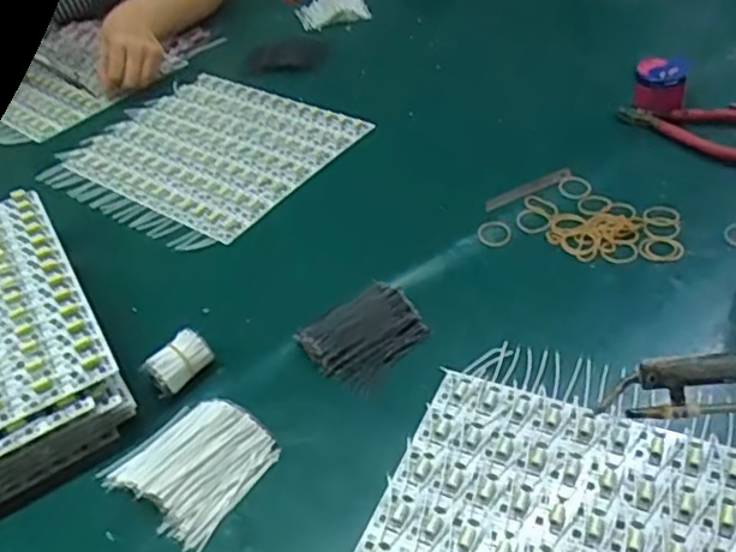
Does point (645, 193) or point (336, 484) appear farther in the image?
point (645, 193)

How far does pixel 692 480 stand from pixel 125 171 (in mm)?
644

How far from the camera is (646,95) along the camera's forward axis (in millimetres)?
714

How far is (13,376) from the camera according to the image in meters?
0.50

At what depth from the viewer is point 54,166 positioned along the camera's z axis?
0.80m

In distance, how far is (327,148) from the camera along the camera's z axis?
771 mm

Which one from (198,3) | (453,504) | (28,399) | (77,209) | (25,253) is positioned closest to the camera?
(453,504)

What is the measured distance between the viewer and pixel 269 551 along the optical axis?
0.43 metres

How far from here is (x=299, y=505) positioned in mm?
456

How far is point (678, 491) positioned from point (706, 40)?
0.85 meters

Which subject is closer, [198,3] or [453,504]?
[453,504]

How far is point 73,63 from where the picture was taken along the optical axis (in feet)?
3.24

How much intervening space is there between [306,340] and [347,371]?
0.04 metres

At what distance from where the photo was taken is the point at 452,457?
0.46 meters

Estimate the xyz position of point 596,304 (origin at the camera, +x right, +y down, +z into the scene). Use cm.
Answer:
(18.1, 2.2, 55.1)

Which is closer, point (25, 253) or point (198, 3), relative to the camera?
point (25, 253)

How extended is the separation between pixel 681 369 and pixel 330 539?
0.24m

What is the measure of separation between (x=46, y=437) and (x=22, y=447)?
0.052 feet

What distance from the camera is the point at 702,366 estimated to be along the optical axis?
11.65 inches

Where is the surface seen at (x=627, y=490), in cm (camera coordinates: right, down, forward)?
(16.0, 13.2, 42.7)

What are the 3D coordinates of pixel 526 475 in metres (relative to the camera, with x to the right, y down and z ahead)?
(0.102, 0.129, 0.446)

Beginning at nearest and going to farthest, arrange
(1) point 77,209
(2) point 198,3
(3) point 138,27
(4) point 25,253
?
(4) point 25,253, (1) point 77,209, (3) point 138,27, (2) point 198,3

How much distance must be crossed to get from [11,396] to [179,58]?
2.060 feet
